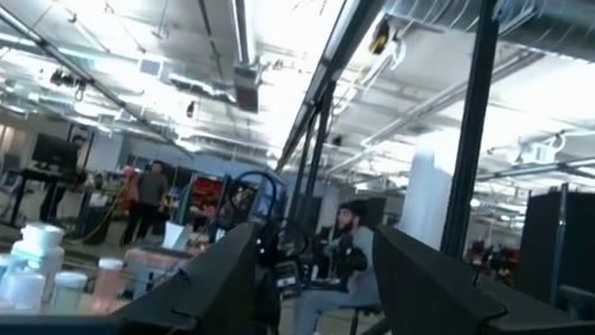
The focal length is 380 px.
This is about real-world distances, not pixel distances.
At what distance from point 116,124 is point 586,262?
5.13 m

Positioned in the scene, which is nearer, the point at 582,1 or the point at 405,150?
the point at 582,1

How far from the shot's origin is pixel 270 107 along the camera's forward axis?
4783 millimetres

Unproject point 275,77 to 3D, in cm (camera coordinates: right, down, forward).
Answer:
(-24.0, -95.2, 405.9)

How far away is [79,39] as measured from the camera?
13.724 ft

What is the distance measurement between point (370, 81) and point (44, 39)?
365.6 centimetres

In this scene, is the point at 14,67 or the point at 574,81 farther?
the point at 14,67

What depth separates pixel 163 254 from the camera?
5.690 feet

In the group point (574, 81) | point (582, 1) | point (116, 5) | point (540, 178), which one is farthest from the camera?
point (540, 178)

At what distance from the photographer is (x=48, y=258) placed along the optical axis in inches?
16.59

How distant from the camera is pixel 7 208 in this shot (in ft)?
15.41

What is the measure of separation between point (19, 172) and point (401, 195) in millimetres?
4865

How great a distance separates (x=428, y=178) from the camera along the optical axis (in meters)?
4.75

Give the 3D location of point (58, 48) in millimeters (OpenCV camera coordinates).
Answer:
(-2785, -1379, 4353)

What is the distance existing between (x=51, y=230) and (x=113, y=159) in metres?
5.03

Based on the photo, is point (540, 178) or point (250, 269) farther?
point (540, 178)

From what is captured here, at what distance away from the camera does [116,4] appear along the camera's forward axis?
3444mm

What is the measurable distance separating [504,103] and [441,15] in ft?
6.13

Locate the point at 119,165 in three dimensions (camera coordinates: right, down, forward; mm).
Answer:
(-2353, -23, 4961)

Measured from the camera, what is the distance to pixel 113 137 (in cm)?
500.4

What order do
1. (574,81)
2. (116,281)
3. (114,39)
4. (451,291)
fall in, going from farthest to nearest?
(114,39) → (574,81) → (116,281) → (451,291)

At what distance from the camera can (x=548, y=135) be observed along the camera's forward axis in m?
3.92

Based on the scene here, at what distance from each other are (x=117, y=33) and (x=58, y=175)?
1945 millimetres
